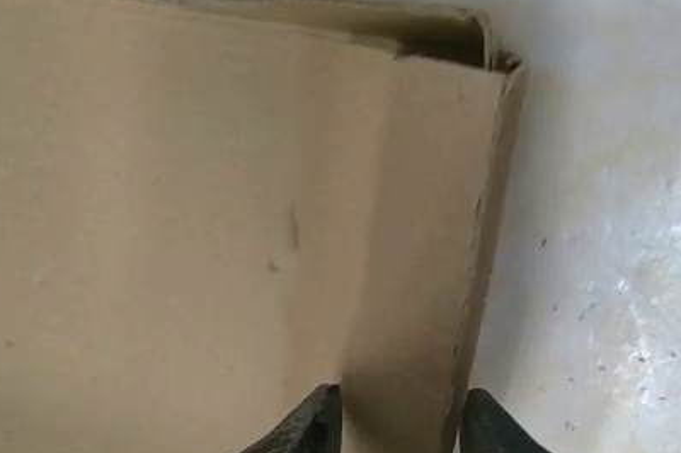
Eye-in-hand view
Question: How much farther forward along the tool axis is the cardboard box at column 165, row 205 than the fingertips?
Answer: 6.0 cm

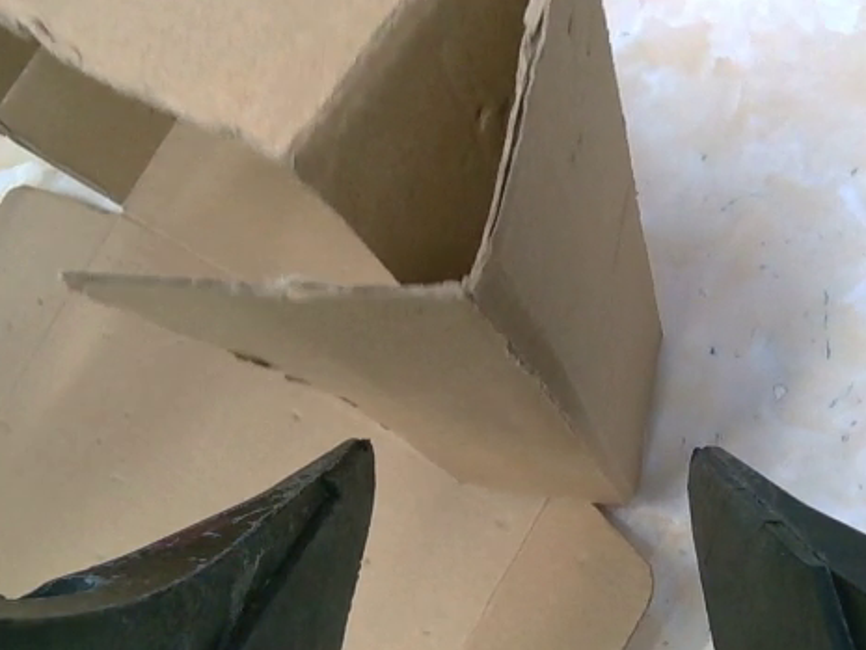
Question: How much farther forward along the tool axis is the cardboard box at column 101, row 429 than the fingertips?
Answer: 10.4 cm

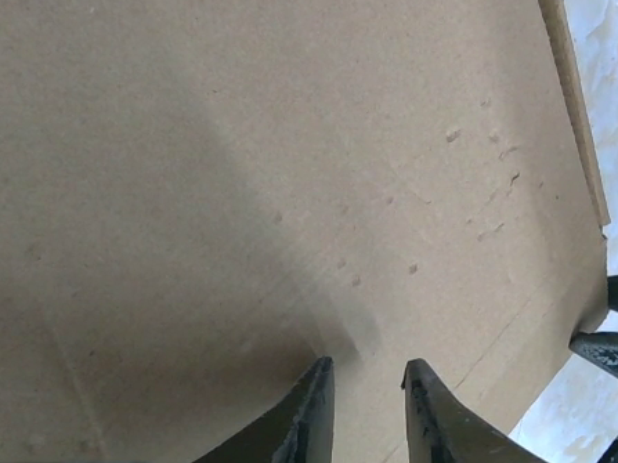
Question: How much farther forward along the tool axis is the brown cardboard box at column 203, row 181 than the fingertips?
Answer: 1.3 cm

